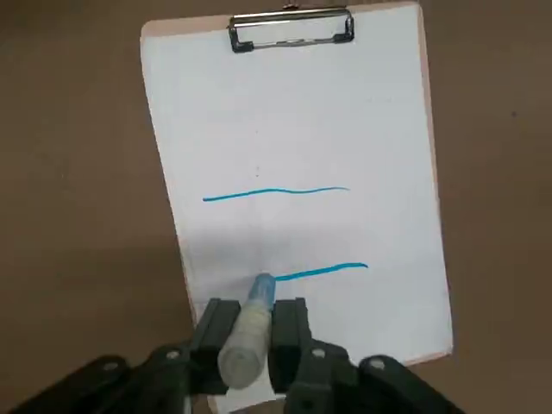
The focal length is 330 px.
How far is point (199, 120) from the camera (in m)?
0.247
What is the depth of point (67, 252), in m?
0.242
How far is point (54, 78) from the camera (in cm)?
23.0
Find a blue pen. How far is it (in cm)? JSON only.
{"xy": [247, 335], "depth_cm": 11.2}
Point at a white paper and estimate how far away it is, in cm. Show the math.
Pixel: (292, 129)
Edge pixels: (170, 203), (436, 178)
Size in the image = sqrt((436 - 170)^2 + (203 - 178)^2) = 267 px
True size: about 22.1 cm
Distance = focal length * true size / size in the image = 330 * 22.1 / 267 = 27.3 cm
